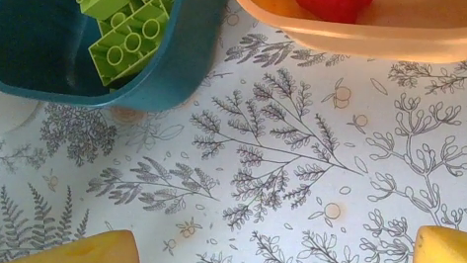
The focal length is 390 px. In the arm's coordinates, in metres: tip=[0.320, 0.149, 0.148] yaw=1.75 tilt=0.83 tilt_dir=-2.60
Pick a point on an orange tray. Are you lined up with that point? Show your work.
Orange tray: pixel (367, 36)
Where the gripper would land if it went straight down: (362, 237)
Error right in the picture: about 0.021 m
Error up in the picture: about 0.086 m
Picture right, in the arm's axes = (cos(yaw), sin(yaw)) = (cos(1.75), sin(1.75)) = (-0.178, 0.984)
Picture up, in the arm's axes = (-sin(yaw), cos(yaw)) = (-0.984, -0.178)
Move = error right * picture right + error up * picture up = 0.021 * (-0.178, 0.984) + 0.086 * (-0.984, -0.178) = (-0.088, 0.005) m
New position = tip + move = (0.320, 0.149) + (-0.088, 0.005) = (0.232, 0.154) m
Length of the move = sqrt((-0.088)^2 + 0.005^2) = 0.088 m
Lined up (within 0.02 m)? 0.088 >= 0.02, so no
